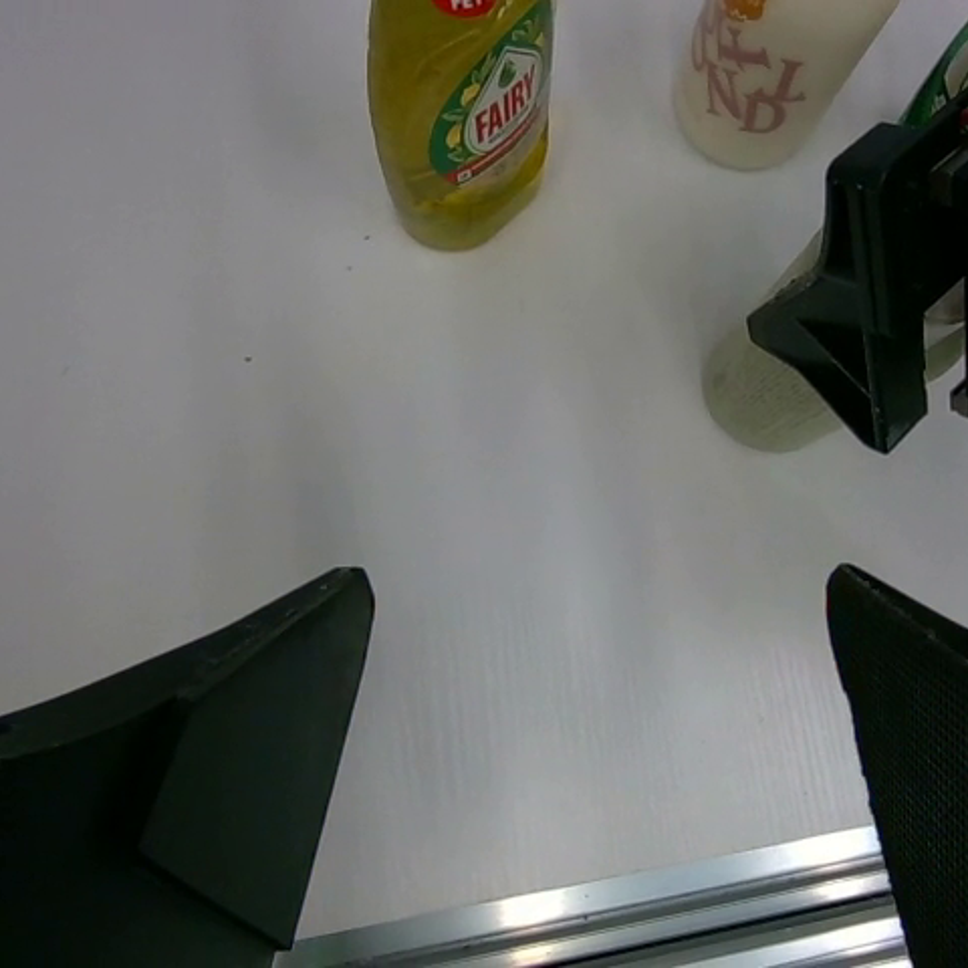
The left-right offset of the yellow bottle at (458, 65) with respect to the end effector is 0.048 m left.
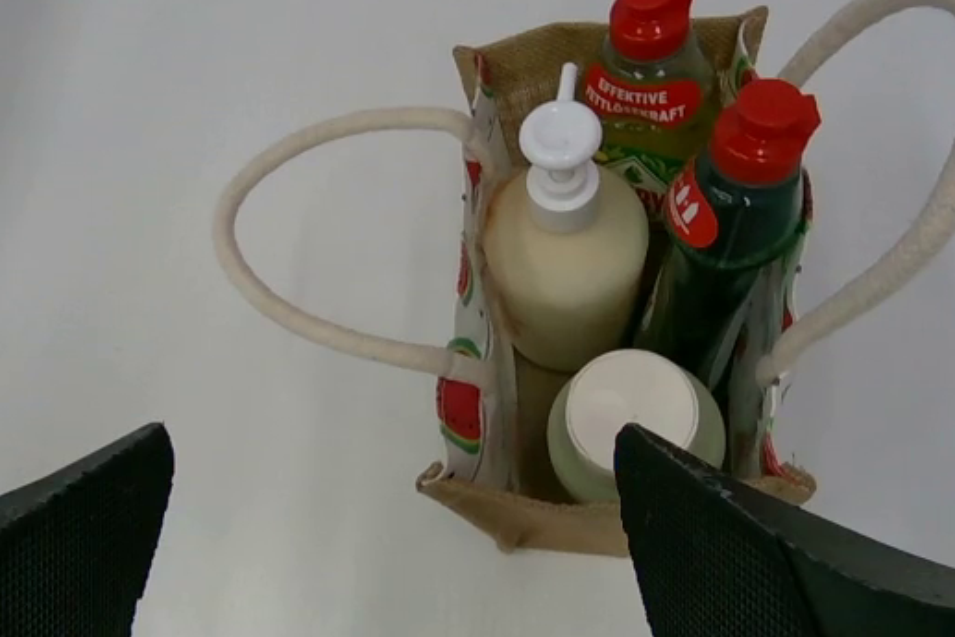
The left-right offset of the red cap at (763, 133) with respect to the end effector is 0.120 m right.
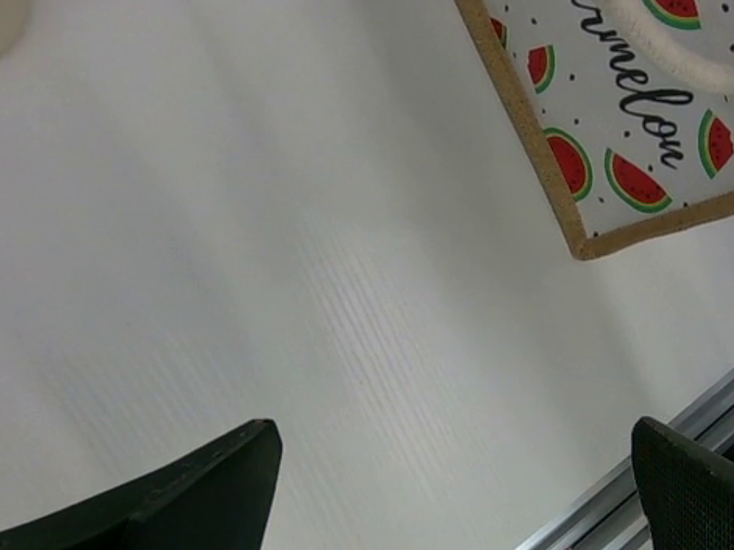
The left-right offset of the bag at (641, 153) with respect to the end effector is 0.102 m right.
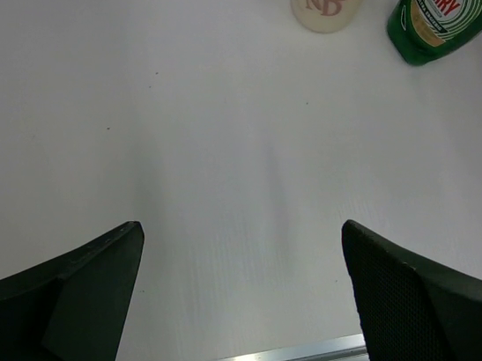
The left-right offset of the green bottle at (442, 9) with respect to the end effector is 0.194 m right.
